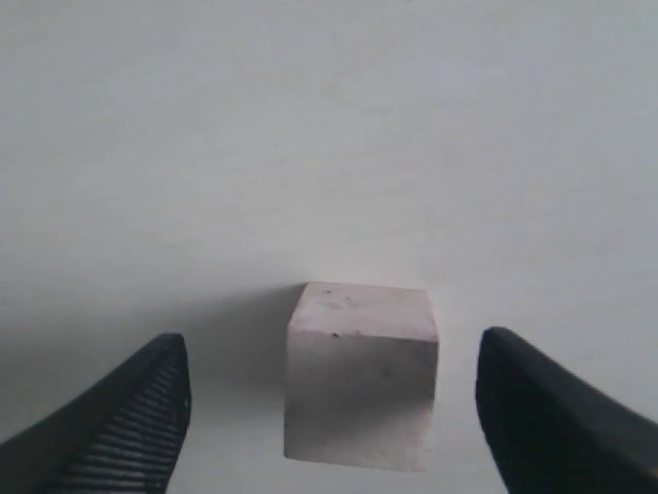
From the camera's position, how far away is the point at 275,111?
163 mm

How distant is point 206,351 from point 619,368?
0.460 ft

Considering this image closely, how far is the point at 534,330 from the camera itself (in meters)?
0.17

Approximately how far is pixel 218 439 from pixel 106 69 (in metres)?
0.14

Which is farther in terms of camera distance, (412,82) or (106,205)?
(106,205)

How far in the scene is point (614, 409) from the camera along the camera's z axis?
0.08 metres

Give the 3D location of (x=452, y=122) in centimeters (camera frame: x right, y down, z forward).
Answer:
(3.9, -3.2, 15.8)

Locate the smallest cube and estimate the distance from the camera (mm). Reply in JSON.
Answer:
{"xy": [360, 376], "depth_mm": 135}

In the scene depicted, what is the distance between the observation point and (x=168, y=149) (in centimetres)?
17.0

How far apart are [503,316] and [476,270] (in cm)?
1.8

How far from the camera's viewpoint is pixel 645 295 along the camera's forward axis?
16.1 cm

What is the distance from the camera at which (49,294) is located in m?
0.19

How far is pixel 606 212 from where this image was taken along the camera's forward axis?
15.8 cm

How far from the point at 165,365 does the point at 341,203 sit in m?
0.08

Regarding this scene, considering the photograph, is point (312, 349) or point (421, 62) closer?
point (312, 349)

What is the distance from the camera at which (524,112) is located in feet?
0.51

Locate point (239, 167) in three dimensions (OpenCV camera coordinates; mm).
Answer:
(-29, -20, 168)

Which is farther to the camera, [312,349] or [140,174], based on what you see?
[140,174]
